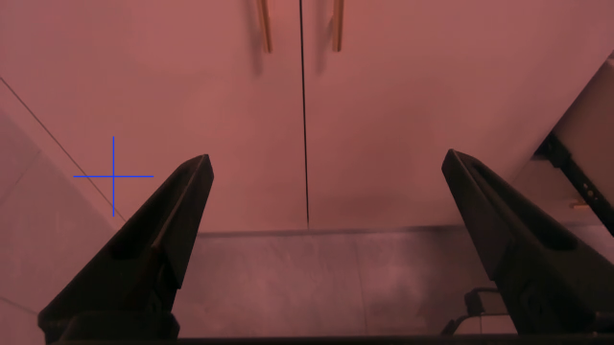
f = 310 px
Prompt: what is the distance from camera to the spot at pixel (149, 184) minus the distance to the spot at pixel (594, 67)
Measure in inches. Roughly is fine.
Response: From the camera, the spot at pixel (149, 184) is more distant than the spot at pixel (594, 67) by 5 in.

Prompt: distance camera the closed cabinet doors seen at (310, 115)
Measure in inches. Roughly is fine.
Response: In this image, the depth of the closed cabinet doors seen at (310, 115) is roughly 18 in.

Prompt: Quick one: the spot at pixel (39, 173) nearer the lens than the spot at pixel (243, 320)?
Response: Yes

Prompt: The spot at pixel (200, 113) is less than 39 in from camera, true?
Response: Yes

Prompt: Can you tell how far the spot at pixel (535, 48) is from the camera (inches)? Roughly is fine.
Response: The spot at pixel (535, 48) is at a depth of 15 in.

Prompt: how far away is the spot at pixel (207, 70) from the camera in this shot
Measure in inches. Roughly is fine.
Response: From the lens, the spot at pixel (207, 70) is about 15 in away.

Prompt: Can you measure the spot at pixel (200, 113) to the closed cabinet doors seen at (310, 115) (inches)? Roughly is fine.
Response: A straight line from the spot at pixel (200, 113) to the closed cabinet doors seen at (310, 115) would be 6 in long.

